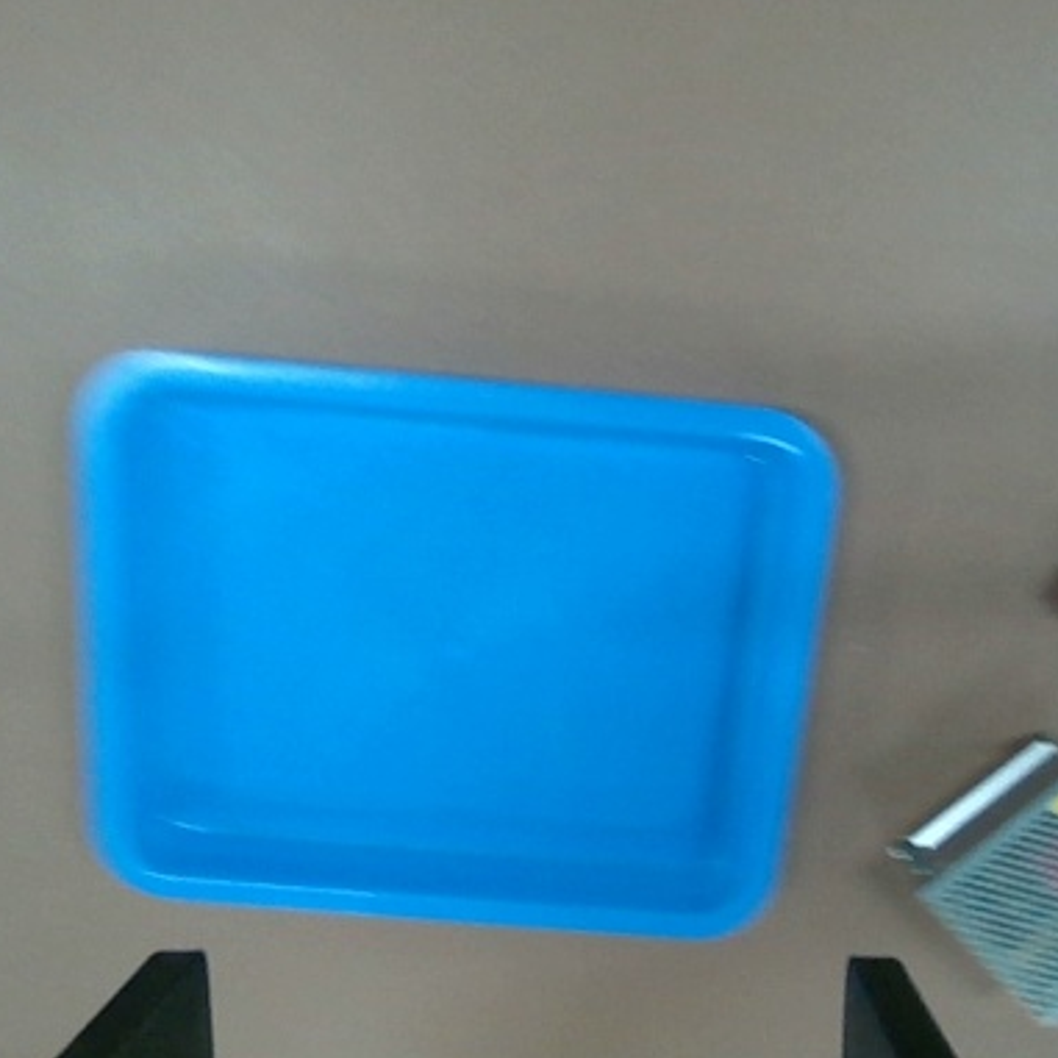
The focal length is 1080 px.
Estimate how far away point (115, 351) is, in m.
0.48
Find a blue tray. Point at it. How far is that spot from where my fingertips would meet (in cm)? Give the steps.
Where the fingertips would meet: at (527, 1016), depth ≈ 16.4 cm
Blue tray: at (454, 651), depth ≈ 52.3 cm
Forward = object depth - fingertip depth = 52.3 - 16.4 = 35.9 cm
Right of the fingertips ≈ -5.8 cm
Down from the fingertips ≈ -4.2 cm
Total distance = sqrt(forward^2 + right^2 + down^2) = sqrt(35.9^2 + (-5.8)^2 + (-4.2)^2) = 36.6 cm
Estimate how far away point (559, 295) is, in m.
0.48
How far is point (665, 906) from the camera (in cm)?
54.3
